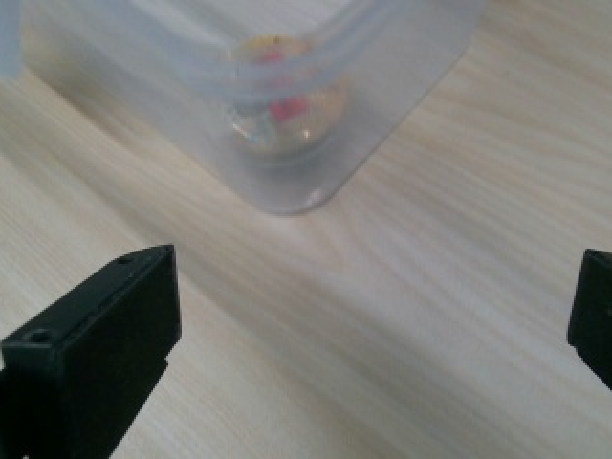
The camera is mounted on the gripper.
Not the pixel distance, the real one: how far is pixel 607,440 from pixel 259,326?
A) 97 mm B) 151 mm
B
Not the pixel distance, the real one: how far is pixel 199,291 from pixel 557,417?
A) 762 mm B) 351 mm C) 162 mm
C
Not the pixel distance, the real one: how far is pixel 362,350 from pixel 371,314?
16 mm.
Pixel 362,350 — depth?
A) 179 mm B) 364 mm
A
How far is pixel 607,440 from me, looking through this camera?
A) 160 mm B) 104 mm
A
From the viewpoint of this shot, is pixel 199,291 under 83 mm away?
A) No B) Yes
A
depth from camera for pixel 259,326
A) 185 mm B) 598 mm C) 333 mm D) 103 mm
A
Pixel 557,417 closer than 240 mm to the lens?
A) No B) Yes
B
